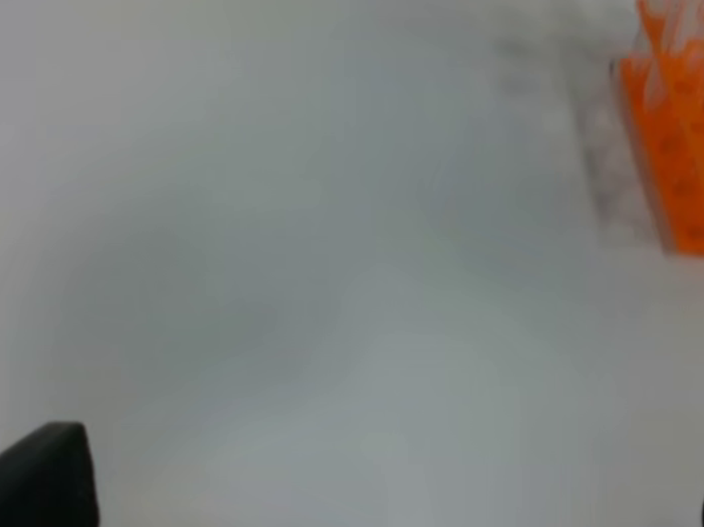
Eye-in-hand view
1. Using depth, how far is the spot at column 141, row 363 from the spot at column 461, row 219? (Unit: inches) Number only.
7.2
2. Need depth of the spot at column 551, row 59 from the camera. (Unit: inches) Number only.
20.6
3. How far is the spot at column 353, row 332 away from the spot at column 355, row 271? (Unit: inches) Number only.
1.5
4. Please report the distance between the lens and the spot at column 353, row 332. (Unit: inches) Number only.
15.5
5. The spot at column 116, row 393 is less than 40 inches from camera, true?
Yep.
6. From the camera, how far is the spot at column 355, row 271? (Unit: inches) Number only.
16.4
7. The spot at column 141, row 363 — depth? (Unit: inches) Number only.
15.2
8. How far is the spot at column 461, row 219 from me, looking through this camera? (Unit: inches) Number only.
17.3
